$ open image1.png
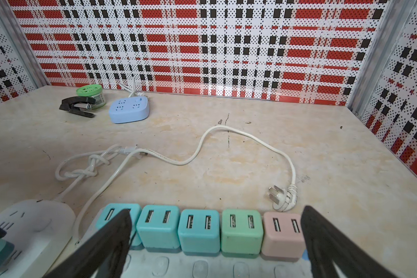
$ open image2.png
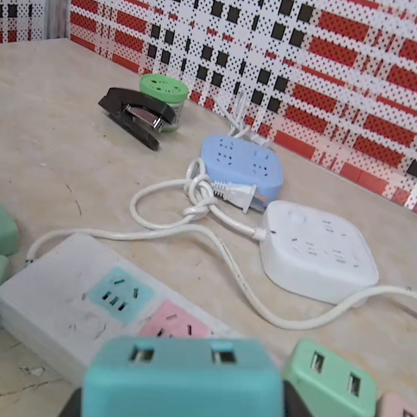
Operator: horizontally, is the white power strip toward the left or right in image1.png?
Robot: Left
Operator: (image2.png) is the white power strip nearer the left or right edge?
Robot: Left
